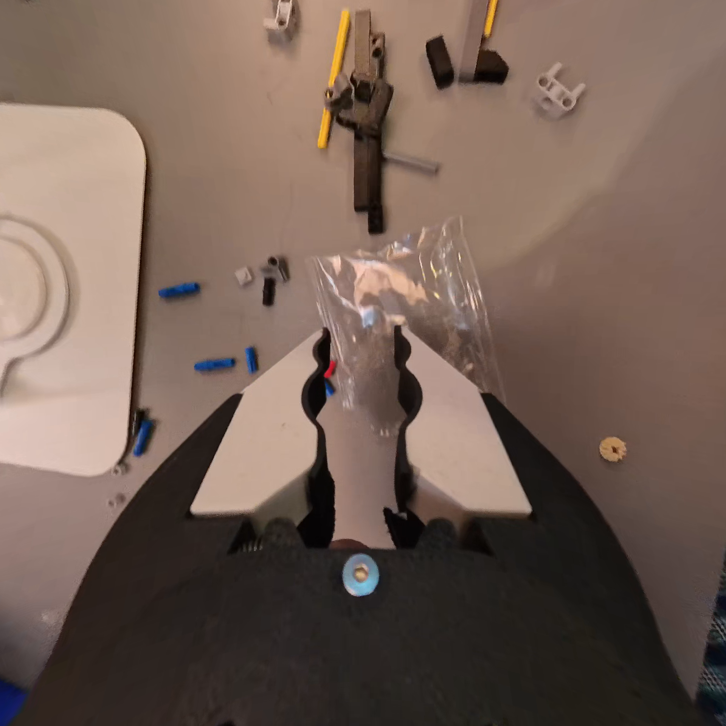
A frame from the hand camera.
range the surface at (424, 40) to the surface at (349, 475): 0.25 m
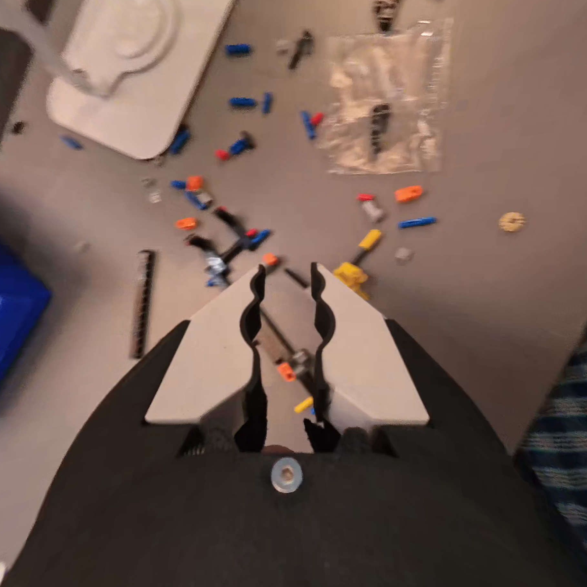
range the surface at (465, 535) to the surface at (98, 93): 0.38 m
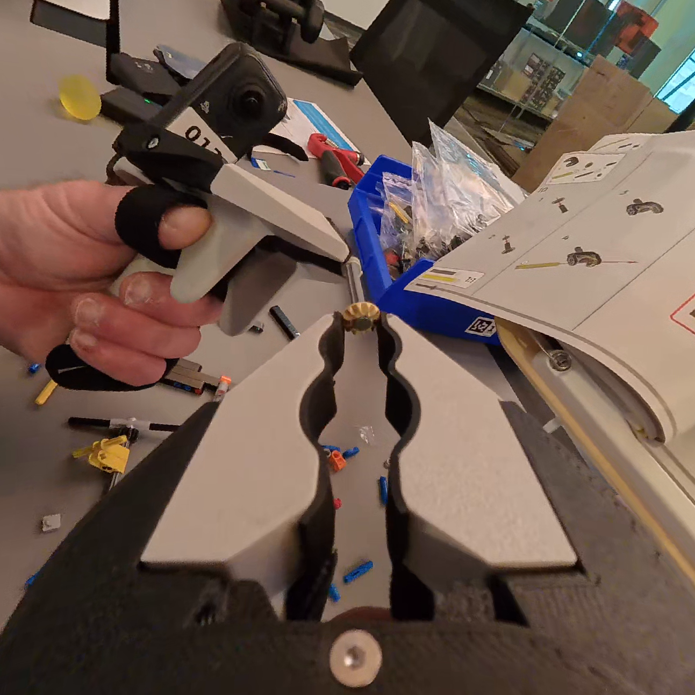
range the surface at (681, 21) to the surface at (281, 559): 6.71 m
